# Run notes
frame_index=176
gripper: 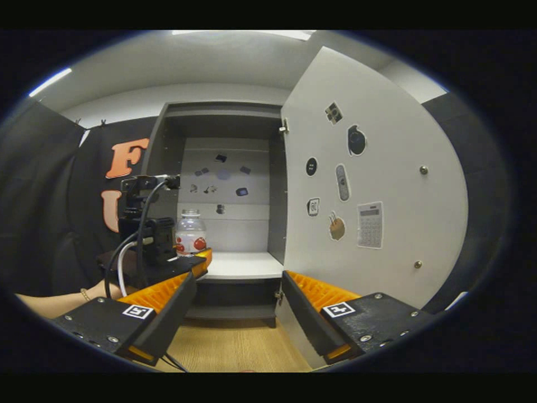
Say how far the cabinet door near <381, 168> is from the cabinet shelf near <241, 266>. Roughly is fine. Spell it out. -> fifty centimetres
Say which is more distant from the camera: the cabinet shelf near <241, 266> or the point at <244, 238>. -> the point at <244, 238>
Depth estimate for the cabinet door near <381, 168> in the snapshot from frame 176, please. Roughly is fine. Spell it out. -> sixteen centimetres
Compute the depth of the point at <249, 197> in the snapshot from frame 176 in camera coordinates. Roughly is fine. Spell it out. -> seventy-six centimetres
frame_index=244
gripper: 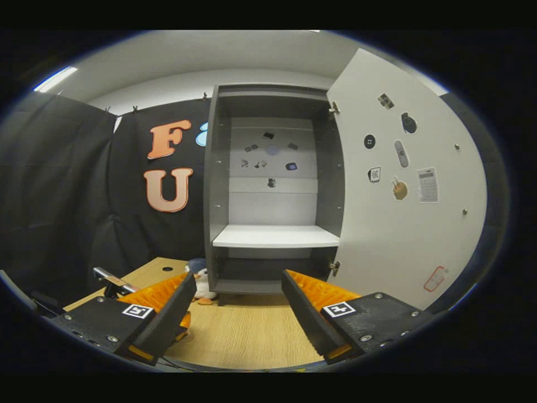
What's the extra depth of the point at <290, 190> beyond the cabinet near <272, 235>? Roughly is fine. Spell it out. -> twenty centimetres
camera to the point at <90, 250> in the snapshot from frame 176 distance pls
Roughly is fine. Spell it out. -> sixty-four centimetres
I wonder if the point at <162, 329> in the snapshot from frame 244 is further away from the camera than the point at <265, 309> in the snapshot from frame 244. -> nope
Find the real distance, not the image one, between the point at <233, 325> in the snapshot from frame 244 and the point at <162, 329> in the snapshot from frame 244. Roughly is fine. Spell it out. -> forty-eight centimetres
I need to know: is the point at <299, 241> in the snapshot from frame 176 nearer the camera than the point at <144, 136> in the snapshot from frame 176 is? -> yep
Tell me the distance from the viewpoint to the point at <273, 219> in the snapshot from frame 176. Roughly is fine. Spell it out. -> sixty-seven centimetres
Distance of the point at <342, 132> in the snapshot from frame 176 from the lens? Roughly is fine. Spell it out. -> twenty-two centimetres
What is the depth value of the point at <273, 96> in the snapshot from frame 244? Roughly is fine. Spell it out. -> fifty-two centimetres
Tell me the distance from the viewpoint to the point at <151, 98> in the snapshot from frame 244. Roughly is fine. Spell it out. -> one hundred five centimetres
